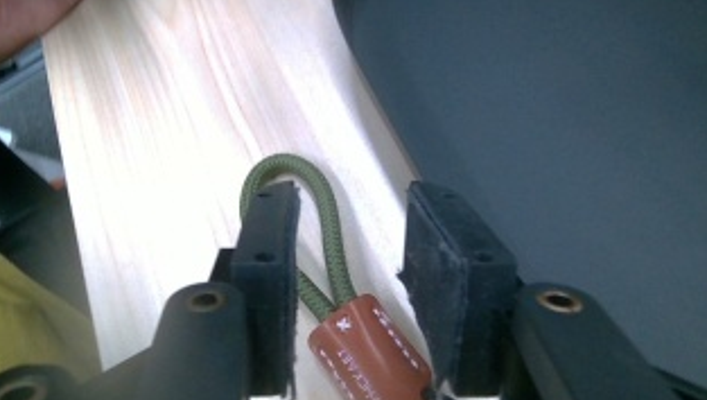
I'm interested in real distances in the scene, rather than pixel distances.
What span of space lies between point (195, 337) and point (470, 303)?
4.0 cm

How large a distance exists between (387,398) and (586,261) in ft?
0.238

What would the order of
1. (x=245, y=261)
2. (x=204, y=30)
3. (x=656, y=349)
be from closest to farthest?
(x=245, y=261)
(x=656, y=349)
(x=204, y=30)

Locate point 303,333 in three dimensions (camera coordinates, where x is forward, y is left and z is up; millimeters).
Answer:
(163, 17, -44)

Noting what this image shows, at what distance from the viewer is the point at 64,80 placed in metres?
0.229

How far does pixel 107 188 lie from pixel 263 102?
0.076 metres

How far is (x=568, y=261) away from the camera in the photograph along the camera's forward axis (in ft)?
0.510

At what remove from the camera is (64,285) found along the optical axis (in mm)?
268

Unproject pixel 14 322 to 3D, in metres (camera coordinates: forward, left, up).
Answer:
(0.233, 0.171, -0.062)

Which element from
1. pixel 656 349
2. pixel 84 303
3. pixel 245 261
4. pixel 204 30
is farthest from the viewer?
pixel 84 303

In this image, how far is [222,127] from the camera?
0.200 m

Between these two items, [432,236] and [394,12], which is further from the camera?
[394,12]

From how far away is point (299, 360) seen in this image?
16.0 centimetres

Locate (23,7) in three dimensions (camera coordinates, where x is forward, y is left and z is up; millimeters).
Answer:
(229, 165, 97)

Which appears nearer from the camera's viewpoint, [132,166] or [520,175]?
[520,175]

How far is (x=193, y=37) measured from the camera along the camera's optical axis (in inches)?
8.72

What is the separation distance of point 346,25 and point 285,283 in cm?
14.0

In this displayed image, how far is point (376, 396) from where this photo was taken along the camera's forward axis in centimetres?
14.1

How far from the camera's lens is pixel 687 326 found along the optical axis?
14.4 centimetres

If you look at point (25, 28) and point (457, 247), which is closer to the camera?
point (457, 247)

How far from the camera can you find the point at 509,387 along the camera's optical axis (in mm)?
76

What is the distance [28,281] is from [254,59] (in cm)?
18.9
